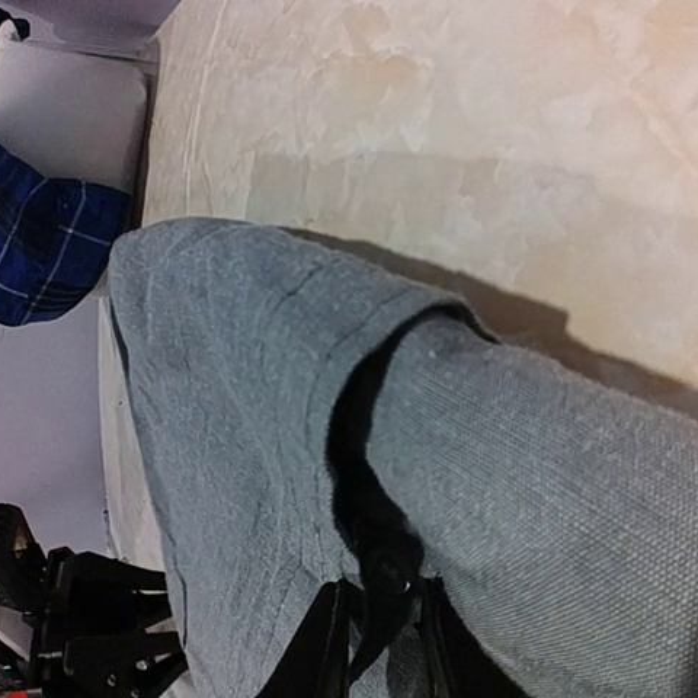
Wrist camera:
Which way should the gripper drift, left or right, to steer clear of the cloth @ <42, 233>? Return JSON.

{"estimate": "right"}

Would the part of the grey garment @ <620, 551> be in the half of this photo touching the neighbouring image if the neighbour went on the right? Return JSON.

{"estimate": "yes"}

